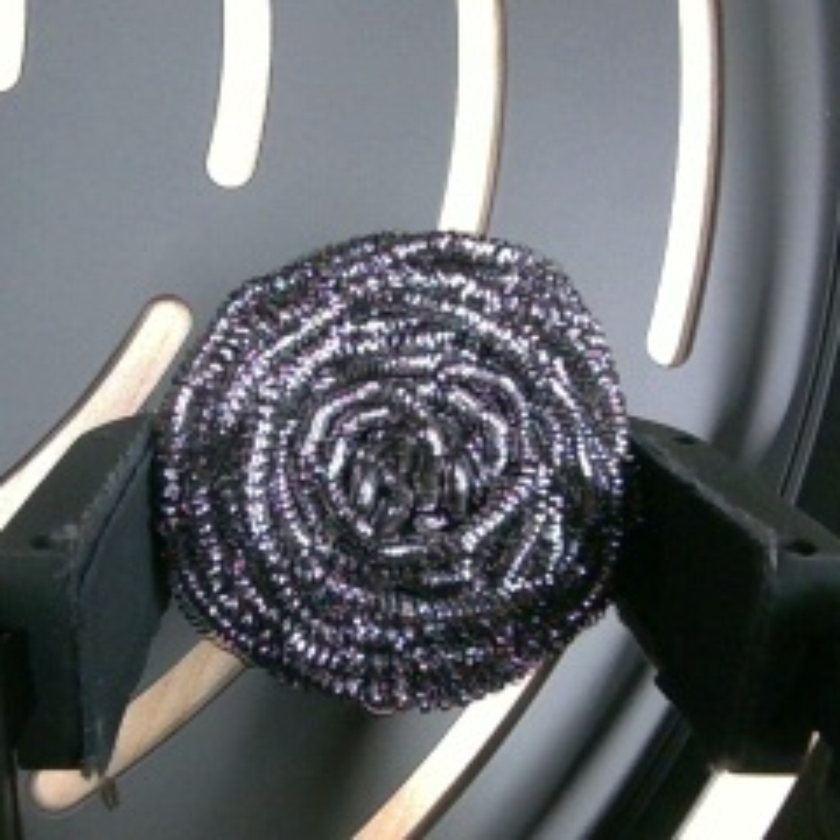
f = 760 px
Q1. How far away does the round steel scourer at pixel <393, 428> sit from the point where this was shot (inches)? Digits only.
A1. 2.8

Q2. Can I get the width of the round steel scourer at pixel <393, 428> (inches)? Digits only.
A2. 1.8

